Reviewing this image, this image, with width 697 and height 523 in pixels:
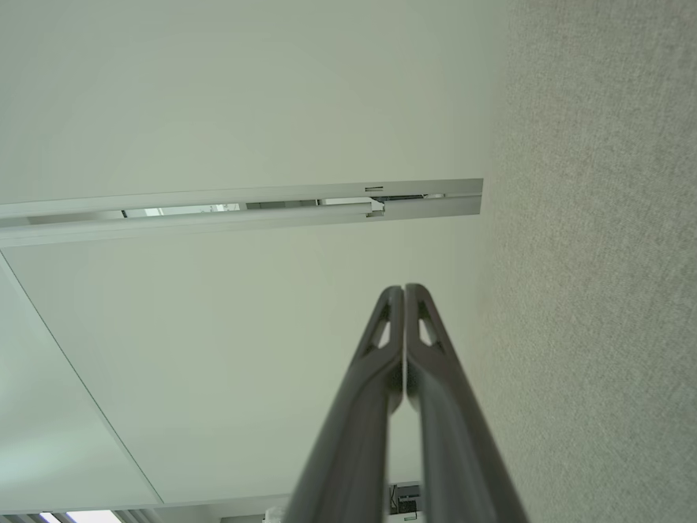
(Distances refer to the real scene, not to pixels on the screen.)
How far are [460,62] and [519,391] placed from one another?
54.6cm

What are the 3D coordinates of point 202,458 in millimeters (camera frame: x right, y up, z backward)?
(-444, -603, -1223)

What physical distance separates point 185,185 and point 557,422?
2.433 feet

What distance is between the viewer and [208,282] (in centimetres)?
88.6

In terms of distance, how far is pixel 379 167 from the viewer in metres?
0.746

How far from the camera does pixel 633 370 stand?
18.8 cm

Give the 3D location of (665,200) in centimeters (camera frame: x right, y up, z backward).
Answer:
(14.4, 2.8, -16.1)

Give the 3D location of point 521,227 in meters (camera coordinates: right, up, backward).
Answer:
(0.153, 0.030, -0.330)

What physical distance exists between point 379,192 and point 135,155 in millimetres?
458

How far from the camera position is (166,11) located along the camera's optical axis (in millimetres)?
633

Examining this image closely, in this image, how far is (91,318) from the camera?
94.8cm

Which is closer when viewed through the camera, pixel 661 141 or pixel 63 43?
pixel 661 141

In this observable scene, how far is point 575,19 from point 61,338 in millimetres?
1164

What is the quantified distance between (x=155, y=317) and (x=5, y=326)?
335 millimetres

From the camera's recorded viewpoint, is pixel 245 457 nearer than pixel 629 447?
No

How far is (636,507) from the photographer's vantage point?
0.190 metres

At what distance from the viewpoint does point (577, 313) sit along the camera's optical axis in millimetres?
240

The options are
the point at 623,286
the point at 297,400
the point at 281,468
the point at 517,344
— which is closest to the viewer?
the point at 623,286

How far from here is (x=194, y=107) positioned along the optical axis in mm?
707

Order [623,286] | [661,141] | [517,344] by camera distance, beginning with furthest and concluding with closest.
[517,344], [623,286], [661,141]

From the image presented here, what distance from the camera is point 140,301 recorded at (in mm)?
918

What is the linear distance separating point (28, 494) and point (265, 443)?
80.8 cm
